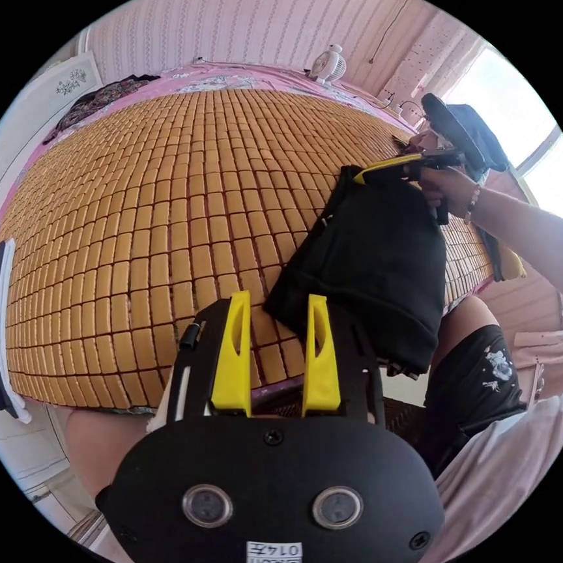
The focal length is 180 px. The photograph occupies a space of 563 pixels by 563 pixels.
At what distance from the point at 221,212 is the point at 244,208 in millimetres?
29

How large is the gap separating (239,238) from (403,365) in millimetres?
232

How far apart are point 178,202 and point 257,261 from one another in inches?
4.94

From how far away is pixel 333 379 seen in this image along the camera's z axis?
0.066 metres

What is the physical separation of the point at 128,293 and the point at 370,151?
0.547m

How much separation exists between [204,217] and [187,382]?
0.598 feet

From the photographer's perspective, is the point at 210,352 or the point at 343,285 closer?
the point at 210,352

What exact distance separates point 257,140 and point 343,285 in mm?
297

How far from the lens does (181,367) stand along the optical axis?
0.067 meters

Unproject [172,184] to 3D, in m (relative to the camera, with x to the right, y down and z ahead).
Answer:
(-0.143, -0.131, 0.200)

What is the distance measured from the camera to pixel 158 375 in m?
0.128

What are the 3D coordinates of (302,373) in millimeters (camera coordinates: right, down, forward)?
(20, 88, 163)

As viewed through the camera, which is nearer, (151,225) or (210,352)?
(210,352)

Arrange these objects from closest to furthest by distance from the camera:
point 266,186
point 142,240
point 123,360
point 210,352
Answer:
point 210,352 → point 123,360 → point 142,240 → point 266,186

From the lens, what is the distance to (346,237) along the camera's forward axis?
0.206 meters

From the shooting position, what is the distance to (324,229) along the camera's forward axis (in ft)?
0.705

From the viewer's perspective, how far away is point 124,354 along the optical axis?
0.124m

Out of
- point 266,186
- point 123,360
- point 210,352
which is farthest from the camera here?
point 266,186

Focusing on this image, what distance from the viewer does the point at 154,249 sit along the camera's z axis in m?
0.167

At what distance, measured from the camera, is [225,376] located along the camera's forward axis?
0.066 meters

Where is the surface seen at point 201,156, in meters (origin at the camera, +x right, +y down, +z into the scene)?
(-0.122, -0.195, 0.232)

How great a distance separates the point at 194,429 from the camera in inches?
1.66

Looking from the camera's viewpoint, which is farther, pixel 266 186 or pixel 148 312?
pixel 266 186
